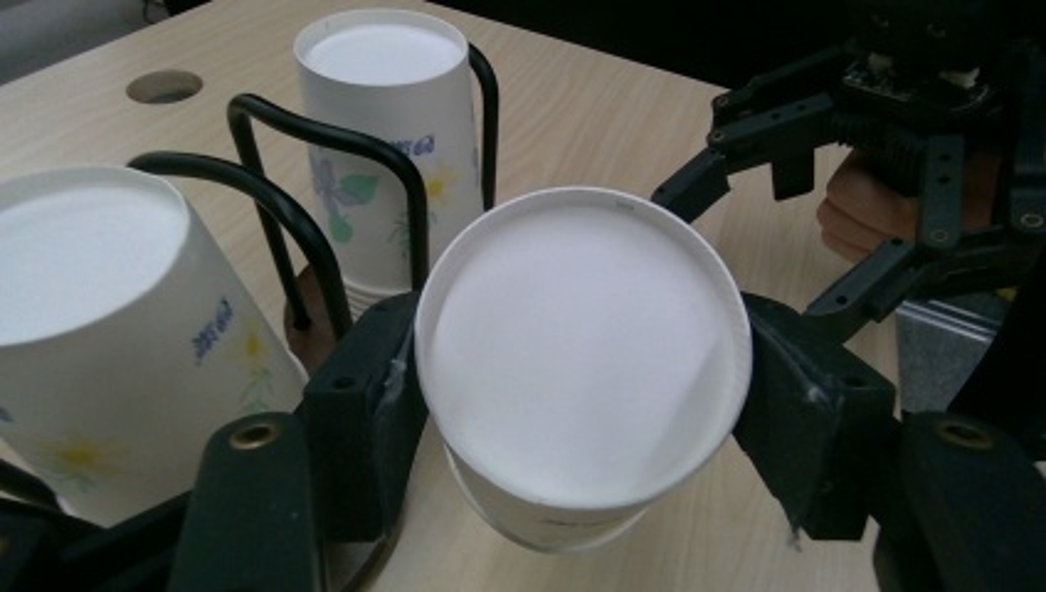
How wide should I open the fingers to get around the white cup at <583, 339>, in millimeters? It's about 53 millimeters across.
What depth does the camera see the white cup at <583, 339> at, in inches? 3.4 inches from the camera.
